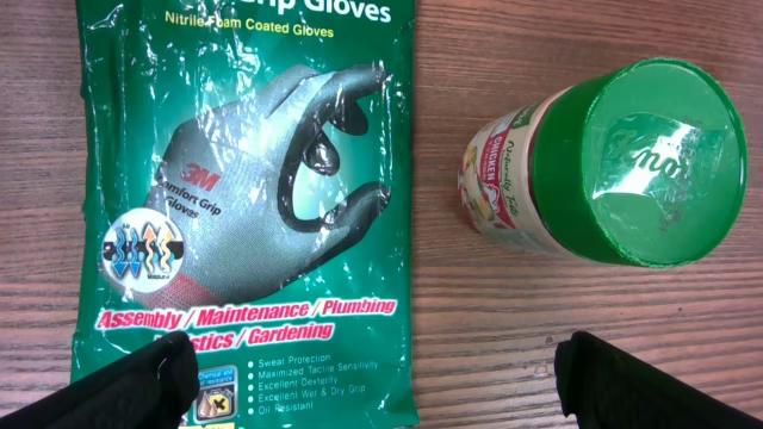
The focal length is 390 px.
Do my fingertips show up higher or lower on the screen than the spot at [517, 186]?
Lower.
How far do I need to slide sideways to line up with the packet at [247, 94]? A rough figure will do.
5 centimetres to the left.
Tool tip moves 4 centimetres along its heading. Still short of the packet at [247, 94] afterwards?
Yes.
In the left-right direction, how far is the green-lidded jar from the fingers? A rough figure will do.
7 centimetres to the right.
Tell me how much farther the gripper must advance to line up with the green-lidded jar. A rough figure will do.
4 centimetres.
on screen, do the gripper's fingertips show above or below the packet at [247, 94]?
Below.
